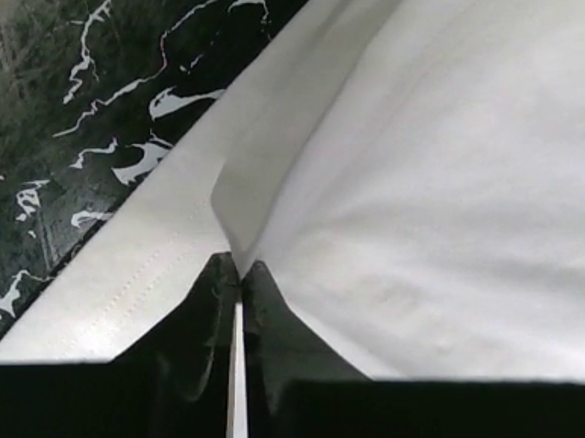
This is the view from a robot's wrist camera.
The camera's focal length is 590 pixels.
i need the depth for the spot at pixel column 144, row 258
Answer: 163 millimetres.
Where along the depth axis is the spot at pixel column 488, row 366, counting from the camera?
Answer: Close to 210 millimetres.
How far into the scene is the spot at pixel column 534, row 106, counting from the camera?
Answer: 175 millimetres or so.
